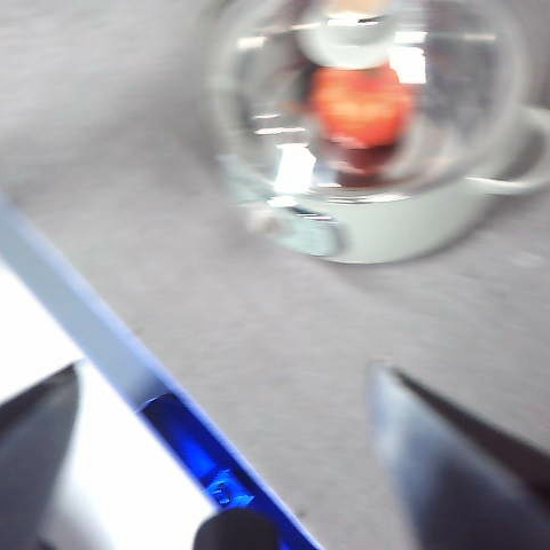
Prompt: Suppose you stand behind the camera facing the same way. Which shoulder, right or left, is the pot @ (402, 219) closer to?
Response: right

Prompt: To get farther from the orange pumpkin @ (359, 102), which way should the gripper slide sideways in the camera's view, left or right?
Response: left

